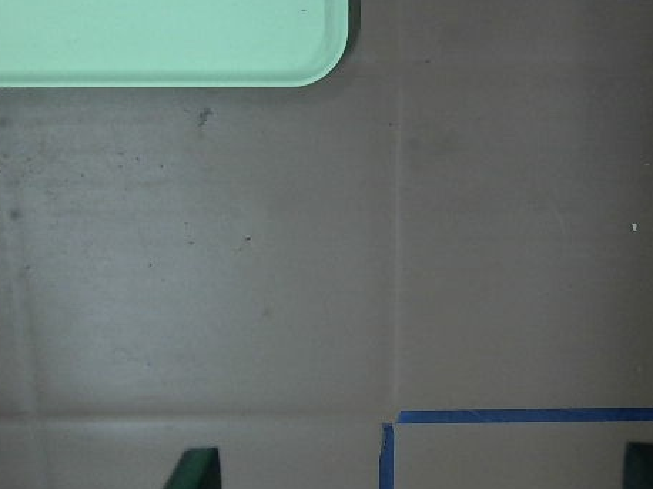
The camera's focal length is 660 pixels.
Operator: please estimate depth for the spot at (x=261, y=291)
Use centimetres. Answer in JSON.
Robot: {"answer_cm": 43.3}
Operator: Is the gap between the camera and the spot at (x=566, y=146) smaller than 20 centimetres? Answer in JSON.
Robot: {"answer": false}
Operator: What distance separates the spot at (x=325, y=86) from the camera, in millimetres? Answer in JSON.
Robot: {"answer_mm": 400}
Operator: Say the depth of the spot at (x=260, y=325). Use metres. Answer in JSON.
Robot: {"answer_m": 0.439}
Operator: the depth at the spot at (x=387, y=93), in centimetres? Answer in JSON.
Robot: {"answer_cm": 39.9}
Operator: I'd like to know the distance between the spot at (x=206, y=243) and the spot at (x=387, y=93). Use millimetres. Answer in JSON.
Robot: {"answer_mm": 148}
